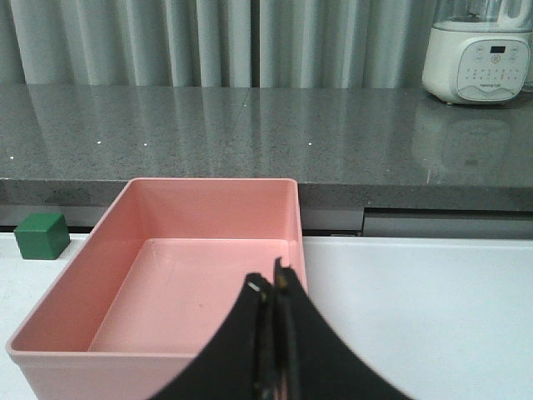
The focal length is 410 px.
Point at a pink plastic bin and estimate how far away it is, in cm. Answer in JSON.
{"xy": [152, 282], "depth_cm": 53.8}
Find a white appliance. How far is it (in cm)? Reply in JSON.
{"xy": [478, 56], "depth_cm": 88.5}
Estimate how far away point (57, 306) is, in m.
0.385
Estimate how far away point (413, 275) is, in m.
0.558
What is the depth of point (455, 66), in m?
0.911
